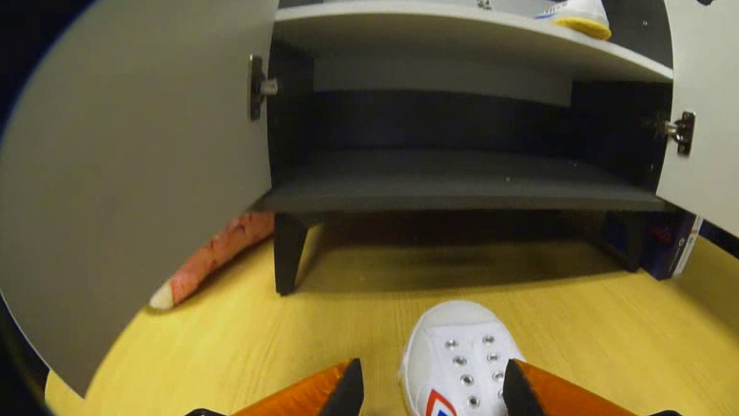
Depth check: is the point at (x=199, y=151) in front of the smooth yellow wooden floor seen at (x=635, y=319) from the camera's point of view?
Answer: yes
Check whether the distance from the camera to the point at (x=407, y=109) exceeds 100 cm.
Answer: no
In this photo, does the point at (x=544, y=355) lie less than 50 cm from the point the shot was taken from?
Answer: yes
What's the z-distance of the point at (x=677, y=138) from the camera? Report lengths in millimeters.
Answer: 196 mm
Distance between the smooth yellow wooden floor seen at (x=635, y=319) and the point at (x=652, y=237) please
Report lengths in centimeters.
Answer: 14.7 cm
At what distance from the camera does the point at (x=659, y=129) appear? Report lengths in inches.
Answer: 9.2 in
